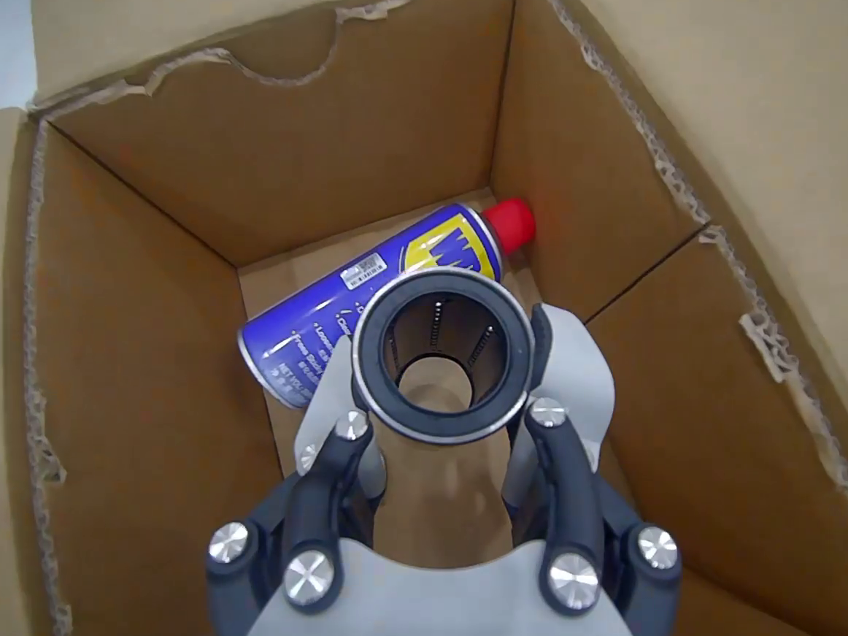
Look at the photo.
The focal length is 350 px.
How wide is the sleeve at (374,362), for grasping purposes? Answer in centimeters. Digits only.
5.1
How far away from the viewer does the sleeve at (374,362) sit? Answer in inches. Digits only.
3.8
